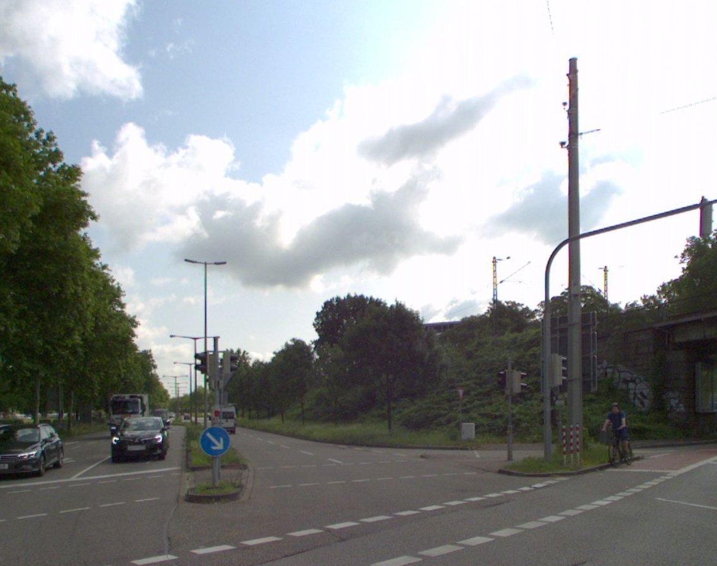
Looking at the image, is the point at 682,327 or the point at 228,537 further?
the point at 682,327

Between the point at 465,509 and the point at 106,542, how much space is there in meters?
5.35

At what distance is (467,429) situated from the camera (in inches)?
1247

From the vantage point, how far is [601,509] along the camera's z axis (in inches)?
360

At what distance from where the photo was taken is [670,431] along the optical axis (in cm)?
3170

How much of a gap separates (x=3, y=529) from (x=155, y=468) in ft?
31.3

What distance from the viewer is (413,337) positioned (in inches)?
1509

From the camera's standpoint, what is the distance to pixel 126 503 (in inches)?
434

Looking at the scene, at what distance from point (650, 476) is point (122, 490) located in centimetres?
1227

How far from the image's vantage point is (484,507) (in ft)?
31.4

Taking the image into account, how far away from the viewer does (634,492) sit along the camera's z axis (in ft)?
36.3

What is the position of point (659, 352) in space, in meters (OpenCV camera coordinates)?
(17.29, 3.94, 34.54)

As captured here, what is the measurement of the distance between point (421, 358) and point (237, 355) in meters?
21.6

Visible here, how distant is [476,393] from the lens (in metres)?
39.2

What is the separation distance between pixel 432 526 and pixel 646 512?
140 inches

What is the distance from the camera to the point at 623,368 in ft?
121

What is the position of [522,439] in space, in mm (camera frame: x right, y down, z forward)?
(8732, 8131, 31314)

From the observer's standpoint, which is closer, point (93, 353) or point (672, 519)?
point (672, 519)

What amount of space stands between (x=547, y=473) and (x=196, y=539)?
1020 centimetres

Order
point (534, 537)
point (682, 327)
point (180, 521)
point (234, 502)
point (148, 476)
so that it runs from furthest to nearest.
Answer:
point (682, 327) > point (148, 476) > point (234, 502) > point (180, 521) > point (534, 537)

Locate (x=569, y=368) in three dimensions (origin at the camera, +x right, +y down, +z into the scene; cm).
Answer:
(714, 286, 2036)

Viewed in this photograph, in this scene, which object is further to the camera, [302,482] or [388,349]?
[388,349]

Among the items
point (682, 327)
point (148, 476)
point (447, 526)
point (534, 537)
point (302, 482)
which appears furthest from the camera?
point (682, 327)
